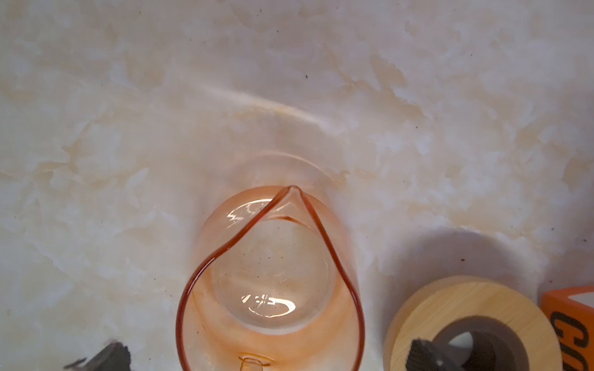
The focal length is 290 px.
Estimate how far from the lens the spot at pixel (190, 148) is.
Approx. 19 centimeters
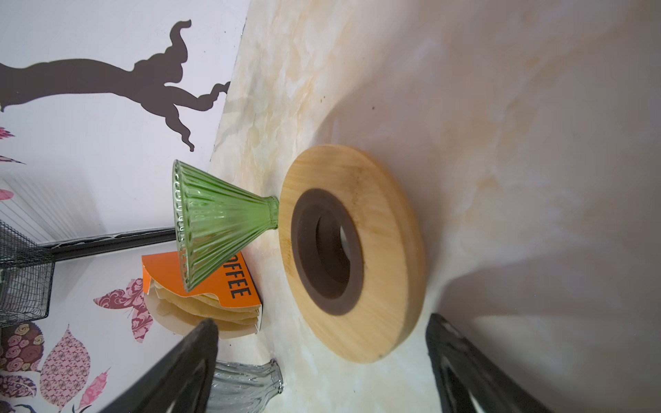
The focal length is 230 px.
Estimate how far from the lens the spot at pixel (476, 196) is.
Approx. 8 centimeters
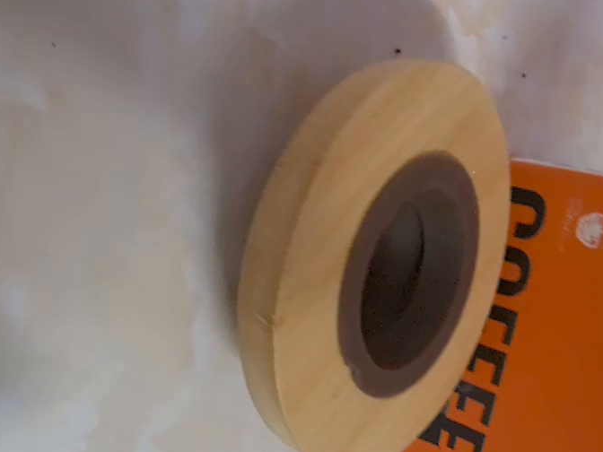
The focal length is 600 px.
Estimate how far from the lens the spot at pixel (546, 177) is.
Approx. 20 centimeters
